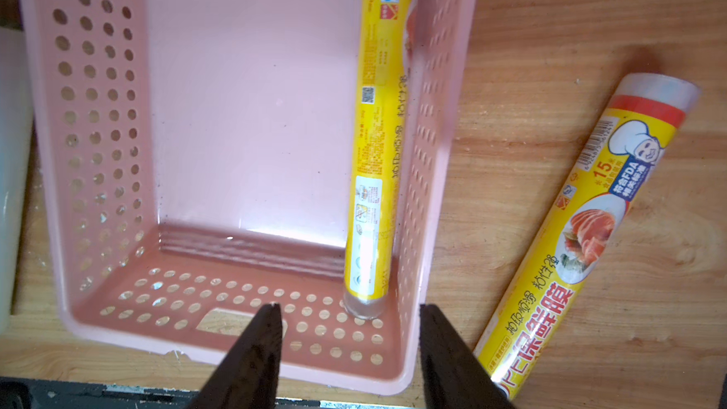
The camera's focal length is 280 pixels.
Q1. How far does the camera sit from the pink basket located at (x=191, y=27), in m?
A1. 0.235 m or so.

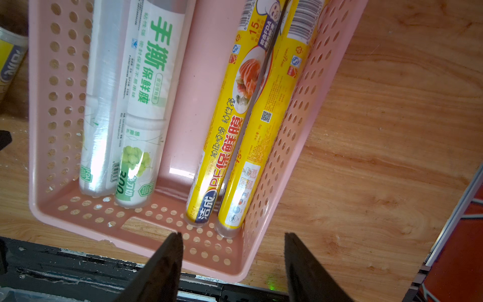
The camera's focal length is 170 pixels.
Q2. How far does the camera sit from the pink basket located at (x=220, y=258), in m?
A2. 0.212 m or so.

